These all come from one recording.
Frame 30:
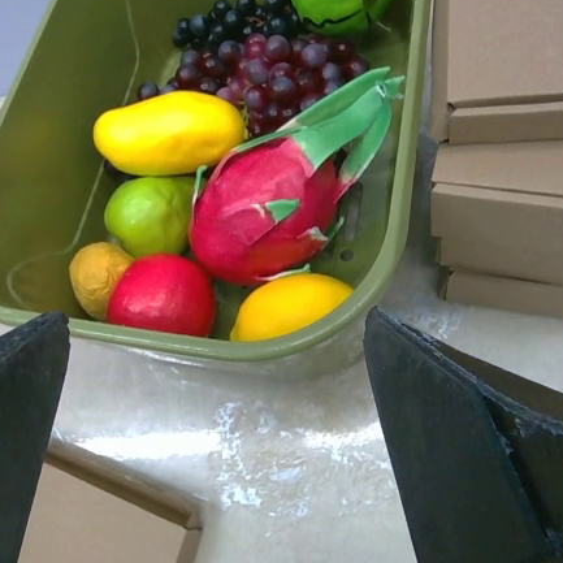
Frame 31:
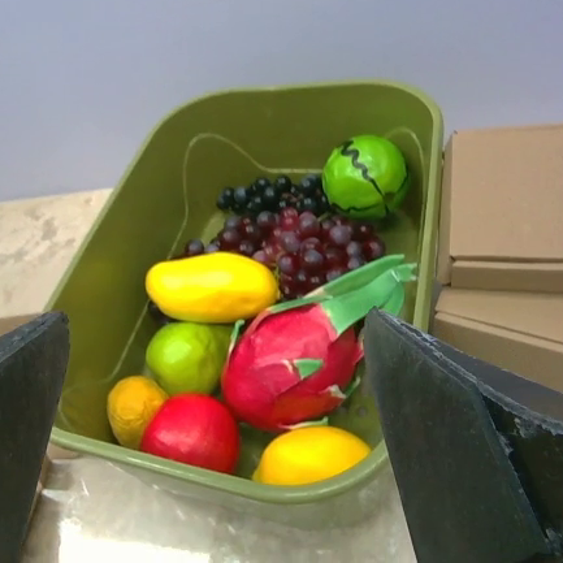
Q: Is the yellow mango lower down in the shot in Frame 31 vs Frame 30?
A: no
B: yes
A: B
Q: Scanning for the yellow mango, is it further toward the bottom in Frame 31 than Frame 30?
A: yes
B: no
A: A
